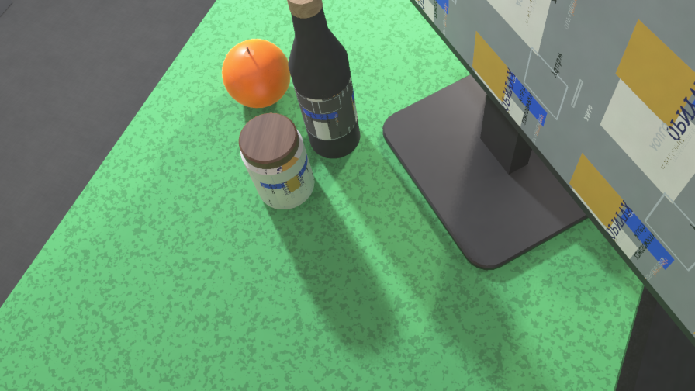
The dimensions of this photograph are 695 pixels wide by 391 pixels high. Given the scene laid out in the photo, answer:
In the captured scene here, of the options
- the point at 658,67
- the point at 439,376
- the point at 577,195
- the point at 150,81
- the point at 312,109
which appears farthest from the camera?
the point at 150,81

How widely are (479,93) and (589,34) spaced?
12.68 inches

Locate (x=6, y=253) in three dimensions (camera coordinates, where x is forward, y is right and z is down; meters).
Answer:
(1.692, -0.898, 0.152)

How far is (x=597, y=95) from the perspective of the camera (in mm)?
454

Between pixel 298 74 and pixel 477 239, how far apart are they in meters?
0.249

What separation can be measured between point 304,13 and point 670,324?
3.513 feet

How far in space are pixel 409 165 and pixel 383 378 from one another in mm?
233

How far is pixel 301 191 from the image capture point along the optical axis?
692mm

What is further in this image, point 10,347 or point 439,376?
point 10,347

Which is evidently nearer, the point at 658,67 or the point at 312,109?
the point at 658,67

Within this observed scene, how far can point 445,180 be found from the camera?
70.3 cm

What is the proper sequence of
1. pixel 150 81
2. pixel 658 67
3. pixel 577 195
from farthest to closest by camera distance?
pixel 150 81 → pixel 577 195 → pixel 658 67

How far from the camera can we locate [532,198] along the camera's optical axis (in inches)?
26.84

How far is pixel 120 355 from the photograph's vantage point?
2.162 ft

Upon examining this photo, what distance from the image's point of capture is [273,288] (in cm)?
67.6

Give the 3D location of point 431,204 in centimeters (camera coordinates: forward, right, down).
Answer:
(69.2, 9.1, 1.0)

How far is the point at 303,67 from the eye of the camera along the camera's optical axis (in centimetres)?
61.1

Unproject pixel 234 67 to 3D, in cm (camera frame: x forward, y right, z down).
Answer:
(73.1, -12.8, -14.6)

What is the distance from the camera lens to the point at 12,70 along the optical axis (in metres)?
1.992

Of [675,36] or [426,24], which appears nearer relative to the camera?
[675,36]

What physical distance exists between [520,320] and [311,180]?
0.861 ft

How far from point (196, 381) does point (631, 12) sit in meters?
0.503

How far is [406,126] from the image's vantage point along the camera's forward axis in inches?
29.17
